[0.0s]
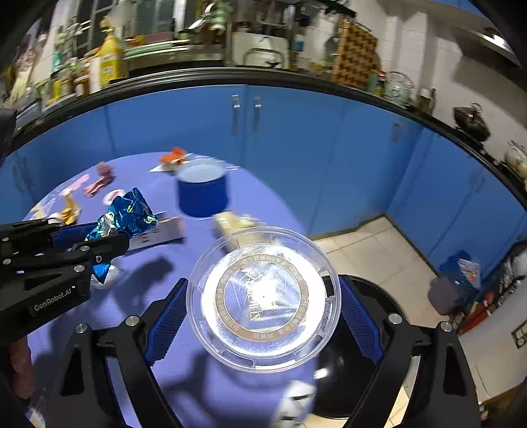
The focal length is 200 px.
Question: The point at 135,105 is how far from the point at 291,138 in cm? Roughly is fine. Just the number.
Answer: 48

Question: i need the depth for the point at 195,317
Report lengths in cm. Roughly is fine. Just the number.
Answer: 11

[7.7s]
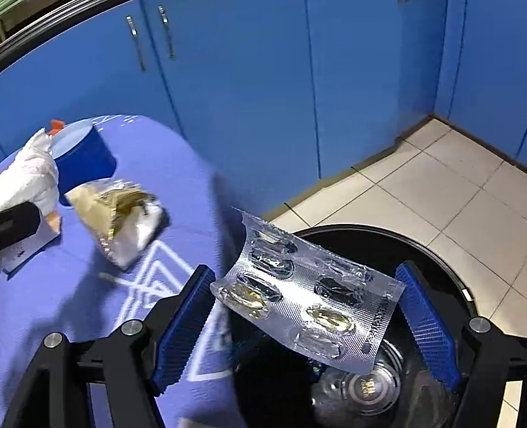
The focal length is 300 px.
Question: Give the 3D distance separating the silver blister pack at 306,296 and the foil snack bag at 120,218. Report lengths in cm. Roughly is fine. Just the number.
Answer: 14

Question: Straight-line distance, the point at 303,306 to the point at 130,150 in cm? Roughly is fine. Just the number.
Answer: 26

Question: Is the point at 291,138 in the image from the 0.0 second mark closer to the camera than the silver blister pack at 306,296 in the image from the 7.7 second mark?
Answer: No.

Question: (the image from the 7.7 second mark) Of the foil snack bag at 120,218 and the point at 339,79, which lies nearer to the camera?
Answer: foil snack bag at 120,218

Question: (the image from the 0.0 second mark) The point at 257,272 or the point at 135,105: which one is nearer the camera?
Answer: point at 257,272

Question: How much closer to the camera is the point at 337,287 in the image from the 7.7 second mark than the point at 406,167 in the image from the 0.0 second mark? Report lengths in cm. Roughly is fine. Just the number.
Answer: 90

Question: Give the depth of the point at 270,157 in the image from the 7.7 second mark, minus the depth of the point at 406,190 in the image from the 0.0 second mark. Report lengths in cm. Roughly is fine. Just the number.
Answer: -25

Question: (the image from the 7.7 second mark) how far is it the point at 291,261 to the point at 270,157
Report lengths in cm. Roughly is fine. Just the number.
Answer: 72

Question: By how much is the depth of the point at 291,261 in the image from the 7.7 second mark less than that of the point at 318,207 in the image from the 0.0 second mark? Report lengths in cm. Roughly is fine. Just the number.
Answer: 78

